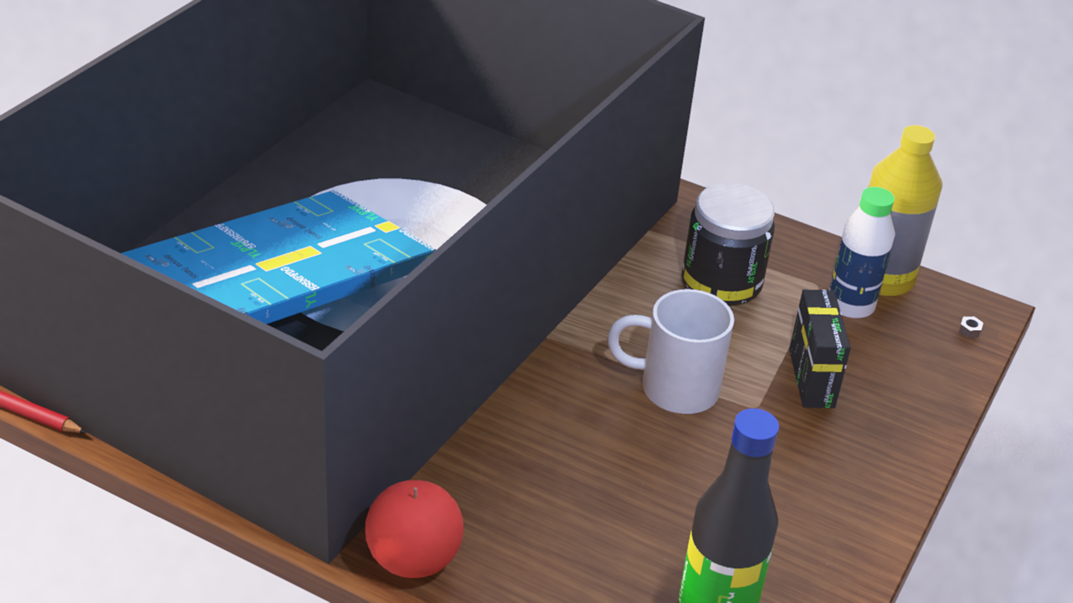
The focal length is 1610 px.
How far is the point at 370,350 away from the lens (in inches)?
47.14

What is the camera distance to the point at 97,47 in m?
3.460

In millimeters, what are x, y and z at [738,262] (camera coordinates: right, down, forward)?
(190, -37, 1518)

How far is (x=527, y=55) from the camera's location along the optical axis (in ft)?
5.510

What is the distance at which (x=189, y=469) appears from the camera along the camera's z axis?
1.316 metres

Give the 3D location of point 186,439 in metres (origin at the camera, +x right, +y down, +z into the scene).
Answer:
(-0.281, 0.111, 1.294)

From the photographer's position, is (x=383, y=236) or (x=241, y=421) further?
(x=383, y=236)

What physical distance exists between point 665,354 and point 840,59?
2369mm

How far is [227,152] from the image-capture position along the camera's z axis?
1.640m

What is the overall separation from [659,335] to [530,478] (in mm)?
169

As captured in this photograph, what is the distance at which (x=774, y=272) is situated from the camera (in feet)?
5.264

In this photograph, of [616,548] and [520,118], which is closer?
[616,548]

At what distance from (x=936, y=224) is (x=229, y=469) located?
2170 mm

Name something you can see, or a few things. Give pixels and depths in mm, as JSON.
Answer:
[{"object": "jar", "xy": [728, 242], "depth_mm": 1507}, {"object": "nut", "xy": [971, 327], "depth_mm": 1560}]

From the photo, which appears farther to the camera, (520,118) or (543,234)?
(520,118)

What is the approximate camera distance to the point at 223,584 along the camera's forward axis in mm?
2367

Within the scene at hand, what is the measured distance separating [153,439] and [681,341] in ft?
1.477

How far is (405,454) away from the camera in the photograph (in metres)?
1.328
